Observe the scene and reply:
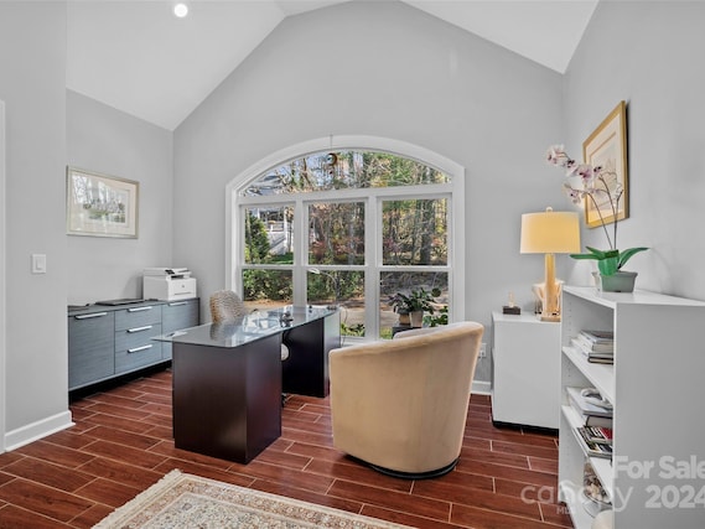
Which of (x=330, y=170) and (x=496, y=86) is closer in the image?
(x=496, y=86)

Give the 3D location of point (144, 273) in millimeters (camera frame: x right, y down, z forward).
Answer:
(-2268, 94, 4266)

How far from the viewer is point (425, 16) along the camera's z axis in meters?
3.71

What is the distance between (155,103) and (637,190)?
14.5 ft

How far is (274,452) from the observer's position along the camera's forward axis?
241 cm

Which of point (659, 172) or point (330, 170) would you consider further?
point (330, 170)

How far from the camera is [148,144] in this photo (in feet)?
14.4

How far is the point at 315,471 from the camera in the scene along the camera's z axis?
7.21 ft

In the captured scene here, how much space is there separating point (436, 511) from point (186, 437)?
1.51m

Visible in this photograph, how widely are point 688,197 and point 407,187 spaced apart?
2.51 metres

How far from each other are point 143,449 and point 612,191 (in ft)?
10.2

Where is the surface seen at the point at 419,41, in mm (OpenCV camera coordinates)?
(623, -2088, 3733)

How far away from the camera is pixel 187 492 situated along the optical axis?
6.46 ft

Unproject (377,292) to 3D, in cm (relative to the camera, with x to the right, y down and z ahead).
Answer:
(25, 29, 404)

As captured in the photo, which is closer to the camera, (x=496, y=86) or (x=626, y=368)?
(x=626, y=368)

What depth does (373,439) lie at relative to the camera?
2.18 meters

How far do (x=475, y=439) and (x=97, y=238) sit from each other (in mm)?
3803

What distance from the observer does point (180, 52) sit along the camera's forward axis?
3920mm

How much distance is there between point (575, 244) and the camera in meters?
2.65

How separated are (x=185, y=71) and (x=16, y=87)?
6.42 feet

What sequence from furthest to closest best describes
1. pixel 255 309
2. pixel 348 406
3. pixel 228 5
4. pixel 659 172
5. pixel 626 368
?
pixel 255 309
pixel 228 5
pixel 348 406
pixel 659 172
pixel 626 368

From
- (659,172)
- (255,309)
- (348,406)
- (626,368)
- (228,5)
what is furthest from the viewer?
(255,309)

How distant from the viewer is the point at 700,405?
3.80 ft
